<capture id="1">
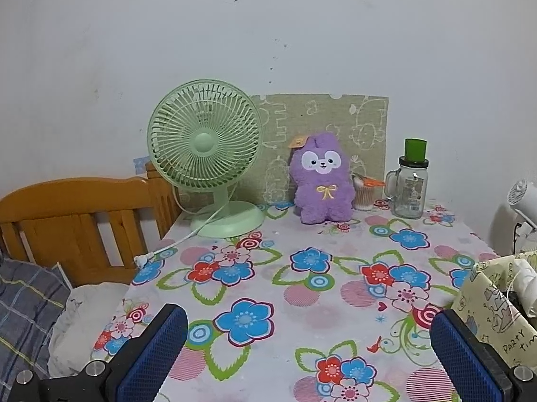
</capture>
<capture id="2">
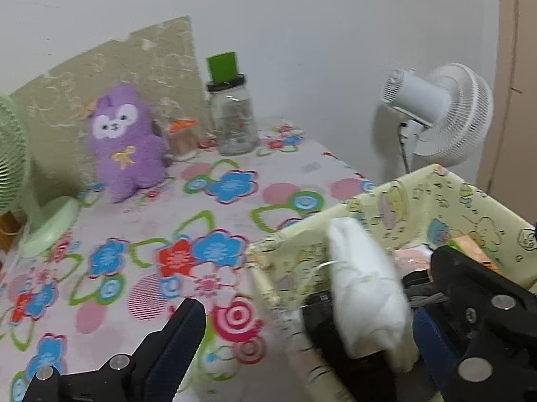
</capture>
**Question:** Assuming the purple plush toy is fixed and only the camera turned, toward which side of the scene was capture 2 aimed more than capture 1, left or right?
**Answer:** right

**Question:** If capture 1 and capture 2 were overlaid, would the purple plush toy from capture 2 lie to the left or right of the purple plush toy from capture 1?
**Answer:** left

